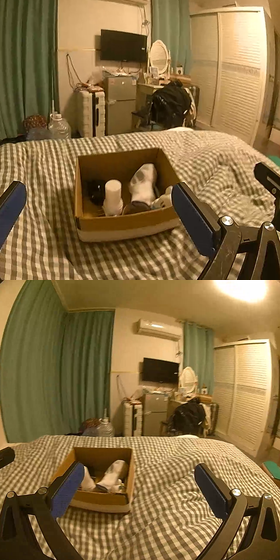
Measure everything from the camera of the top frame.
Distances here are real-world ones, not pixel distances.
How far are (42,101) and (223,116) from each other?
2710 mm

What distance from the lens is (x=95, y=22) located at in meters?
1.933

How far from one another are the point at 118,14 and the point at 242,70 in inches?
77.07

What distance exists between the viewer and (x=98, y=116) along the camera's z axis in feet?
6.621

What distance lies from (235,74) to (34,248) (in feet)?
9.308

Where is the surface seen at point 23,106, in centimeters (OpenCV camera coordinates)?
(-151.0, -44.1, 192.7)

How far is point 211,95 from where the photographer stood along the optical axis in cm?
272.2

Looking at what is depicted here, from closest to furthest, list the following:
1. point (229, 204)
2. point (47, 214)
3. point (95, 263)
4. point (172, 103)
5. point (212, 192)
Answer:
point (95, 263), point (47, 214), point (229, 204), point (212, 192), point (172, 103)

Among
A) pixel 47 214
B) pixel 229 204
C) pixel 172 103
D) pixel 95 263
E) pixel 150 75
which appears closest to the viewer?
pixel 95 263

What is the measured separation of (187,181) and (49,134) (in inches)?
60.39

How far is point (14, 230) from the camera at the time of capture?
0.720 ft

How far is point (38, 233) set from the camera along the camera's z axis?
0.878 feet

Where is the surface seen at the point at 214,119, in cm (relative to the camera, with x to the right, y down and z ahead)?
(126.6, -31.4, 277.2)

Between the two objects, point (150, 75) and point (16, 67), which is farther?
point (150, 75)

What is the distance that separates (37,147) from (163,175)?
0.398 metres

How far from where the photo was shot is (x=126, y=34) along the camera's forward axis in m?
2.158

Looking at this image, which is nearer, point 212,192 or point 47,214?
point 47,214

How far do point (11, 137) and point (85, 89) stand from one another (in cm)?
121.9

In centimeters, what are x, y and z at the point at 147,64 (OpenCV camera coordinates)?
(14.3, -111.5, 250.1)

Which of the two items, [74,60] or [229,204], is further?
[74,60]

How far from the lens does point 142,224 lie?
308mm

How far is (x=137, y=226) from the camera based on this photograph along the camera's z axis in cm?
30.7

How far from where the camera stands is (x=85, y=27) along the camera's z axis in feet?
6.247
